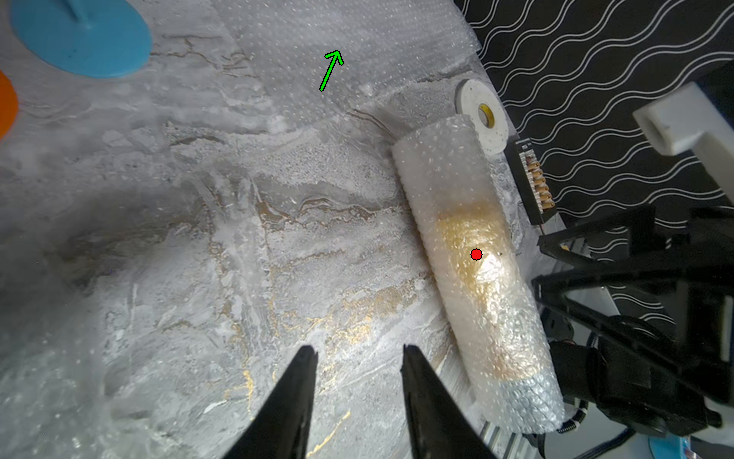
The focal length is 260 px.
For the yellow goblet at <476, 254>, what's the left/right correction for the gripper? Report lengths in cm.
11.3 cm right.

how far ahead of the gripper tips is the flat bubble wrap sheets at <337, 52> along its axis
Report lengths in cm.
29.7 cm.

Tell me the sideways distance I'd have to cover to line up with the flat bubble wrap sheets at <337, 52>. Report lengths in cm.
2.9 cm left.

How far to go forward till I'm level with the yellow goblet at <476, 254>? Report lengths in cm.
14.9 cm.

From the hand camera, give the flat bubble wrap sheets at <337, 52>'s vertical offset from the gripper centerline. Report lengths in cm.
11.6 cm up.

